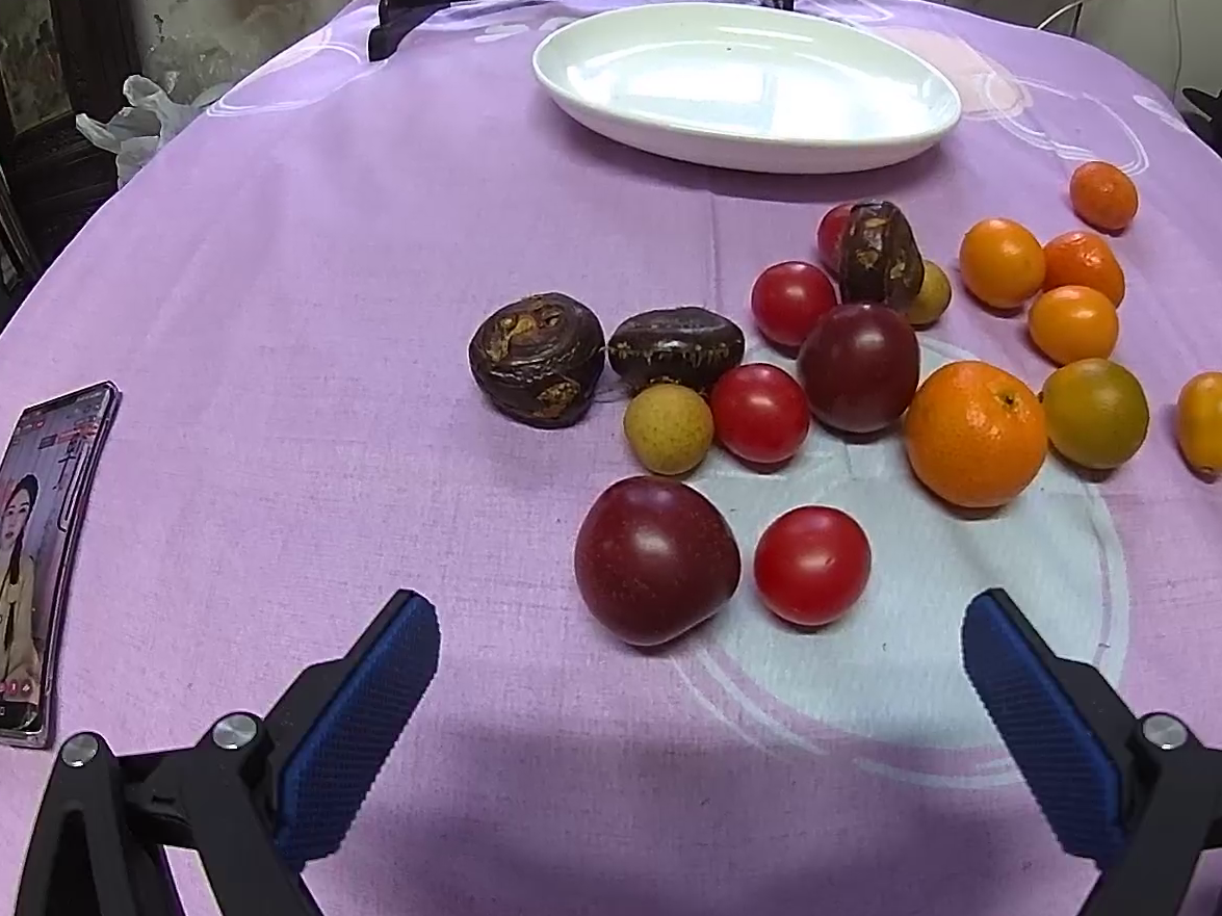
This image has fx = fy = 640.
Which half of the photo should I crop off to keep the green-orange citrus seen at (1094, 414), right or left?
left
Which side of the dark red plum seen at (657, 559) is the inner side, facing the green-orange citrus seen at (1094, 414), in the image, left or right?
right
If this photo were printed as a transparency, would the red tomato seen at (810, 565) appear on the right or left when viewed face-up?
right
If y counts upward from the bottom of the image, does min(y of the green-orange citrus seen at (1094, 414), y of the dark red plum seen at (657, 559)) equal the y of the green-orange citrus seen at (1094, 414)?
no
